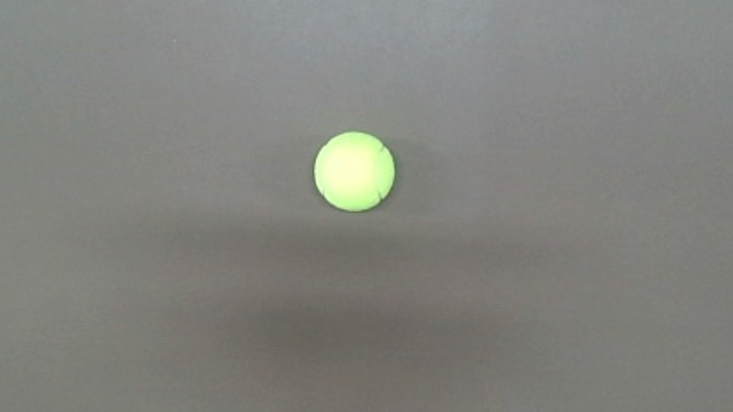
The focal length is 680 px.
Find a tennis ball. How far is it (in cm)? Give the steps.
Location: (353, 163)
Endpoints: (327, 144), (382, 199)
Apparent size = sqrt((382 - 327)**2 + (199 - 144)**2) = 78 px
True size ~ 6.4 cm
Distance from the camera = focal length * true size / apparent size = 680 * 6.4 / 78 = 55.8 cm
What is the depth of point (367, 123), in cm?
58.9
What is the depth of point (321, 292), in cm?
61.1
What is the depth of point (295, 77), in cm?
58.6
